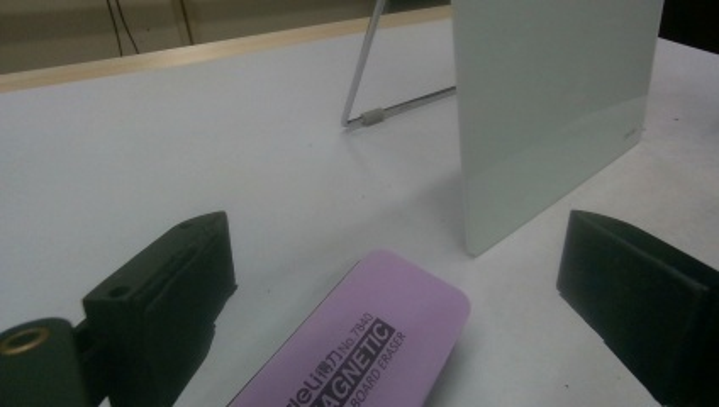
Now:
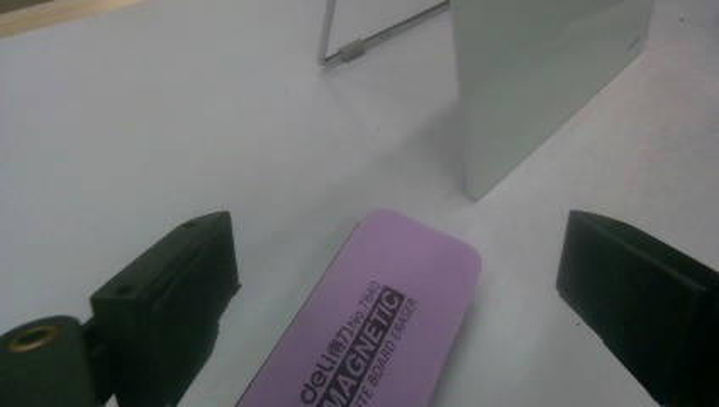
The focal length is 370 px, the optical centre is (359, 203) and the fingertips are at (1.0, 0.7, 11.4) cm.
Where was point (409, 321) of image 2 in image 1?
[396, 353]
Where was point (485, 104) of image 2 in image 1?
[484, 169]
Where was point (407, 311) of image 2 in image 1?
[396, 343]
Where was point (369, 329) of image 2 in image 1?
[358, 355]
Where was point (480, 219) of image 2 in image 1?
[476, 275]
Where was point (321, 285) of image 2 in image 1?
[318, 311]
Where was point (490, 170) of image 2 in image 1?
[488, 230]
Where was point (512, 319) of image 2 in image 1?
[501, 373]
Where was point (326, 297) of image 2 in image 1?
[321, 322]
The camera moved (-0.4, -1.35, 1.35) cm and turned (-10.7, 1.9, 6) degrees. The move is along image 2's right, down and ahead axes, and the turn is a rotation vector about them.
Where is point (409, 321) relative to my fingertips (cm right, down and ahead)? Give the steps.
In image 1: (396, 353)
Lens distortion: small
With the camera's turn undone = (396, 353) rotated by (10.7, -1.9, -6) degrees = (393, 273)
Disparity in y = 273 - 321 = -48 px
Pixels from centre = 273 - 203 = 70 px
Depth = (focal length * move down - pixels from centre * move ahead) / disparity = (370 * (-1.35) - 70 * 1.35) / (-48) = (-499.5 - 94.5) / (-48) = -594 / (-48) = 12.4 cm
Right of the camera = (x - centre x) * depth / focal length = (409 - 359) * 12.4 / 370 = 1.7 cm
Down from the camera = (y - centre y) * depth / focal length = (321 - 203) * 12.4 / 370 = 4.0 cm
Offset = (right, down, depth) - fingertips = (1.7, 4.0, 12.4) - (1.0, 0.7, 11.4) = (0.7, 3.3, 1.0) cm
Between the fingers? no
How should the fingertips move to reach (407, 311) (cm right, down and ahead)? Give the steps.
In image 1: (396, 343)
Lens distortion: small
With the camera's turn undone = (396, 343) rotated by (10.7, -1.9, -6) degrees = (392, 265)
Disparity in y = 265 - 311 = -46 px
Pixels from centre = 265 - 203 = 62 px
Depth = (focal length * move down - pixels from centre * move ahead) / disparity = (370 * (-1.35) - 62 * 1.35) / (-46) = (-499.5 - 83.7) / (-46) = -583.2 / (-46) = 12.7 cm
Right of the camera = (x - centre x) * depth / focal length = (407 - 359) * 12.7 / 370 = 1.6 cm
Down from the camera = (y - centre y) * depth / focal length = (311 - 203) * 12.7 / 370 = 3.7 cm
Offset = (right, down, depth) - fingertips = (1.6, 3.7, 12.7) - (1.0, 0.7, 11.4) = (0.6, 3.0, 1.3) cm
Between the fingers? no
